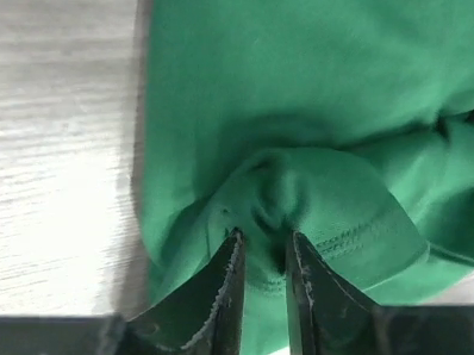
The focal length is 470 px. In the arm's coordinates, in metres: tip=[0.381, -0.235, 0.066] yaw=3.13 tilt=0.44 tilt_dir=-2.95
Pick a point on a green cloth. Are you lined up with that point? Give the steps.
Green cloth: pixel (370, 60)
Where the gripper would land: (252, 212)
Offset right in the picture ~ 0.054 m
Offset up in the picture ~ 0.034 m
Picture right, in the arm's axes = (cos(yaw), sin(yaw)) = (cos(3.13), sin(3.13)) = (-1.000, 0.012)
Picture up, in the arm's axes = (-sin(yaw), cos(yaw)) = (-0.012, -1.000)
Move = offset right * picture right + offset up * picture up = 0.054 * (-1.000, 0.012) + 0.034 * (-0.012, -1.000) = (-0.054, -0.033) m
New position = tip + move = (0.381, -0.235) + (-0.054, -0.033) = (0.327, -0.268) m
Length of the move = sqrt((-0.054)**2 + (-0.033)**2) = 0.063 m
Lined up (within 0.02 m)? 0.063 >= 0.02, so no
